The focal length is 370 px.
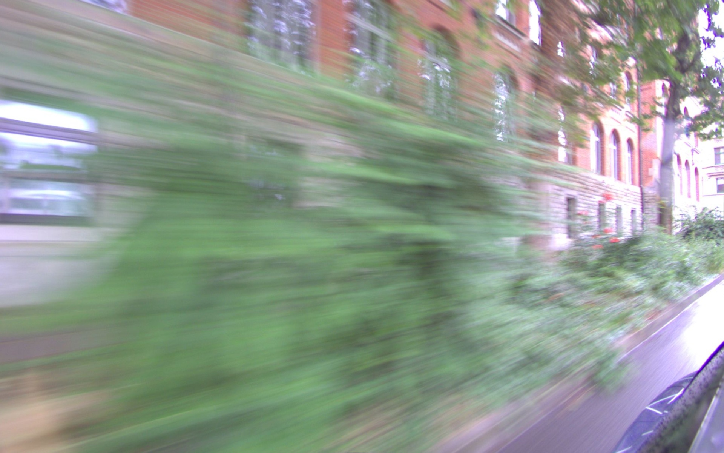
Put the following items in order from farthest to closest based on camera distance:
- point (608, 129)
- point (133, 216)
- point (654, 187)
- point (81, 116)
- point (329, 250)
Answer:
point (654, 187), point (608, 129), point (329, 250), point (133, 216), point (81, 116)

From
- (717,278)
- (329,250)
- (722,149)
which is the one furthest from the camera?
(722,149)

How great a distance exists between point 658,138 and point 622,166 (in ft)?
13.9

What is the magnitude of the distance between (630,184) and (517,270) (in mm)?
20146

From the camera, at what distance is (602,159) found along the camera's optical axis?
67.4ft

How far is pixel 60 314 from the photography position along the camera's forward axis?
133cm

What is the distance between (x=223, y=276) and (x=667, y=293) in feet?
26.9

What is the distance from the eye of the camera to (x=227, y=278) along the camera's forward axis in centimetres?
181

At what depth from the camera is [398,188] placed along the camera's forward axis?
9.20 ft

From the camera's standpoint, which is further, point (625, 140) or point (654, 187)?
point (654, 187)

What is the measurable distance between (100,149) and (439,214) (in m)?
2.20

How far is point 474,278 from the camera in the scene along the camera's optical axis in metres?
9.64

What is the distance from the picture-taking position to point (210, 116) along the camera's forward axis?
177 centimetres

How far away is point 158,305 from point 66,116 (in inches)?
29.1

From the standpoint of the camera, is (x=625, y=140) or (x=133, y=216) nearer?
(x=133, y=216)

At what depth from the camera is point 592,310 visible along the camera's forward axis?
687 centimetres

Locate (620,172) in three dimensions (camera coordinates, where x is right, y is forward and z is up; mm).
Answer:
(15654, 22218, 2838)

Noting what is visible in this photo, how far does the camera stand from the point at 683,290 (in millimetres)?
7520

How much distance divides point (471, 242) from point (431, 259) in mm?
306

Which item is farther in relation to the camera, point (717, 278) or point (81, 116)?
point (717, 278)

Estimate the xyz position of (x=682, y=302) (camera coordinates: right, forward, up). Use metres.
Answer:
(5.69, 6.53, -1.35)

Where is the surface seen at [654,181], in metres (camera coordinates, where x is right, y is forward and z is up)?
(18.98, 23.89, 2.52)

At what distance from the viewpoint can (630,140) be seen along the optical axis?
23755mm
